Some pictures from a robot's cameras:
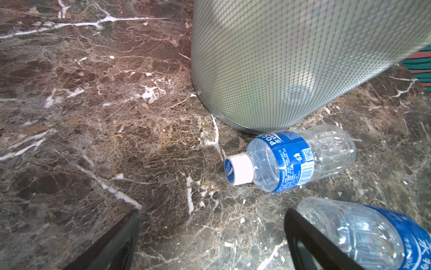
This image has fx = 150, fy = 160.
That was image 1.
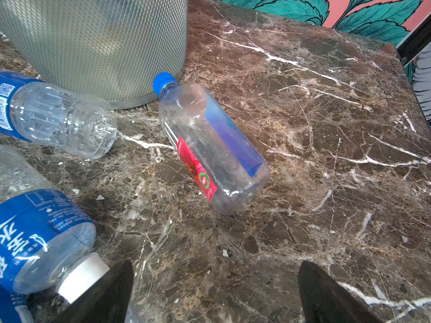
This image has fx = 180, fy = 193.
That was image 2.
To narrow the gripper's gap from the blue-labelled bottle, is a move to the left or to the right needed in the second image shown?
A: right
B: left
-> B
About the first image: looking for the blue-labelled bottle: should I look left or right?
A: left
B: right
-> B
